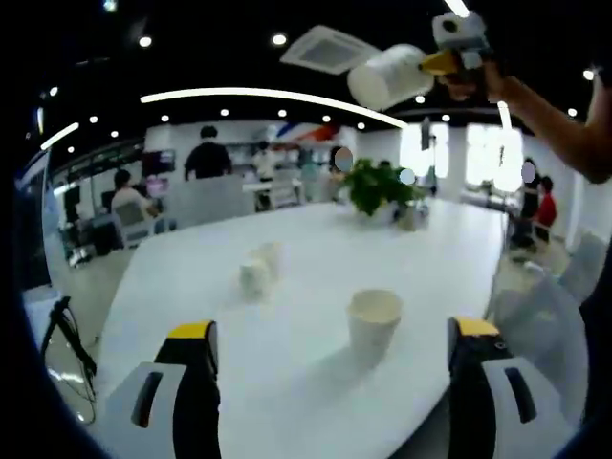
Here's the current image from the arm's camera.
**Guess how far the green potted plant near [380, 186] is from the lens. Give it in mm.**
807 mm, roughly.

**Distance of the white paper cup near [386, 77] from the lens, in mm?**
Around 137 mm.

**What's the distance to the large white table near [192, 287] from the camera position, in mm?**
Looks like 423 mm.

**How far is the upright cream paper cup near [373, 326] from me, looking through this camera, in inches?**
8.7 in or so.

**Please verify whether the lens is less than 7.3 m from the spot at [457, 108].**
yes

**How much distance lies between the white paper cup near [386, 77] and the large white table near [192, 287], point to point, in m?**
0.558 m

